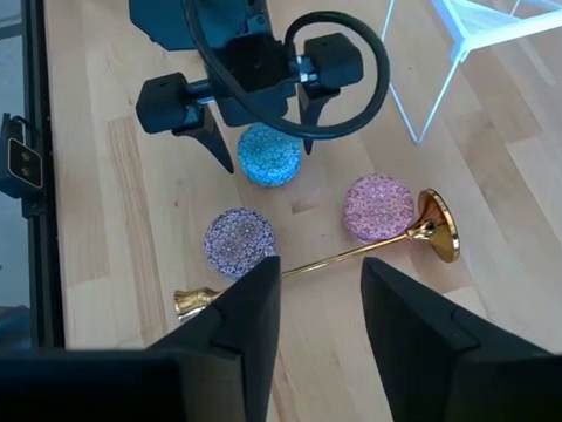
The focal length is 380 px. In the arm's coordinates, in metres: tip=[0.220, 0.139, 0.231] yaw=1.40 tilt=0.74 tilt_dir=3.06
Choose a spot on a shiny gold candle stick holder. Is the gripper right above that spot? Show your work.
Shiny gold candle stick holder: pixel (433, 230)
Where the gripper would land: (323, 331)
Offset right in the picture ≈ 0.095 m
Offset up in the picture ≈ 0.079 m
Picture right, in the arm's axes = (cos(yaw), sin(yaw)) = (cos(1.40), sin(1.40)) = (0.170, 0.985)
Picture up, in the arm's axes = (-sin(yaw), cos(yaw)) = (-0.985, 0.170)
Move = offset right * picture right + offset up * picture up = 0.095 * (0.170, 0.985) + 0.079 * (-0.985, 0.170) = (-0.062, 0.107) m
Target = tip + move = (0.220, 0.139) + (-0.062, 0.107) = (0.158, 0.246) m
Length of the move = sqrt((-0.062)^2 + 0.107^2) = 0.124 m
Lined up (within 0.02 m)? 0.124 >= 0.02, so no
